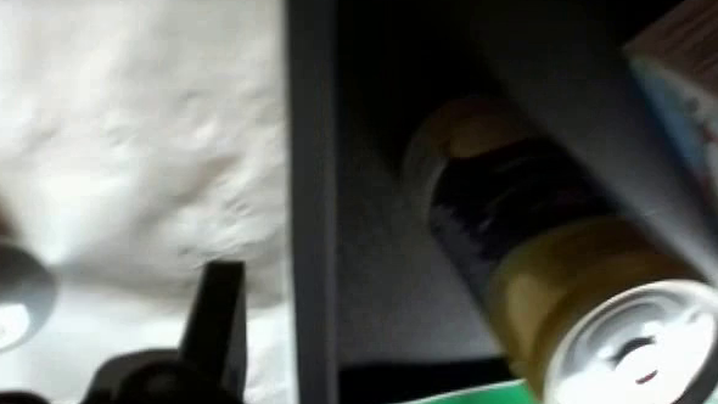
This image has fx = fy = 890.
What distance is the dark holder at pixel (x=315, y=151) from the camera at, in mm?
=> That's 304 millimeters.
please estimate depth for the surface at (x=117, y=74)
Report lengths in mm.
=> I'd estimate 228 millimeters.
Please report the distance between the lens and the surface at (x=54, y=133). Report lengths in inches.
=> Somewhere near 9.1 inches.
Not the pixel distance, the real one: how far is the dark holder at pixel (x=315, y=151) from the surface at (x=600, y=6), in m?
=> Looks like 0.130 meters.
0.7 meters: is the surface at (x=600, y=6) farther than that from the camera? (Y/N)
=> N
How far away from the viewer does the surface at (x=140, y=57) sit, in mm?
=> That's 228 millimeters.
